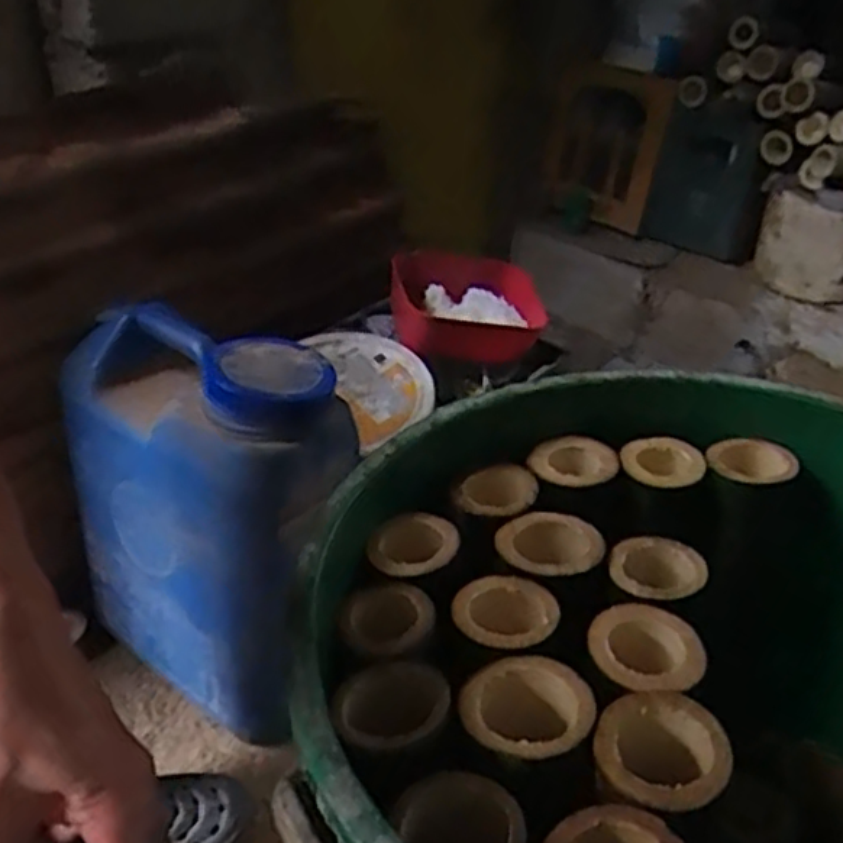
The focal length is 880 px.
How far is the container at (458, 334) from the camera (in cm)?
125.2
